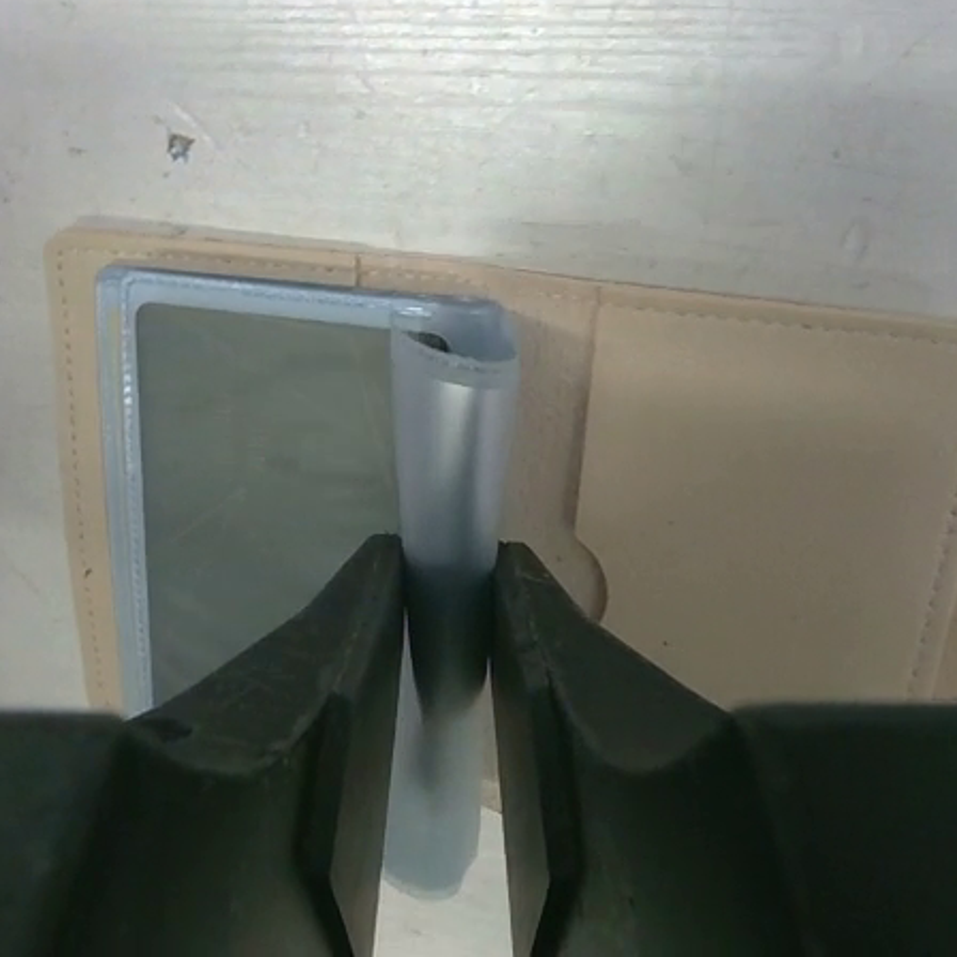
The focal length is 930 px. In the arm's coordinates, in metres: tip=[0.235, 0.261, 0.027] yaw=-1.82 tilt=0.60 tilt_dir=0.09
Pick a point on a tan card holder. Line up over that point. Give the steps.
Tan card holder: at (755, 438)
Going straight down, the gripper lands at: (444, 556)
Offset right in the image ≈ 0.048 m
Offset up in the image ≈ 0.017 m
Image right, in the arm's axes = (cos(yaw), sin(yaw)) = (cos(-1.82), sin(-1.82)) = (-0.247, -0.969)
Image up, in the arm's axes = (-sin(yaw), cos(yaw)) = (0.969, -0.247)
Move = offset right × image right + offset up × image up = 0.048 × (-0.247, -0.969) + 0.017 × (0.969, -0.247) = (0.005, -0.051) m
Goal = tip + move = (0.235, 0.261) + (0.005, -0.051) = (0.240, 0.210) m
Length of the move = √(0.005² + (-0.051)²) = 0.051 m
Lined up already (within 0.02 m)? 0.051 ≥ 0.02, so no
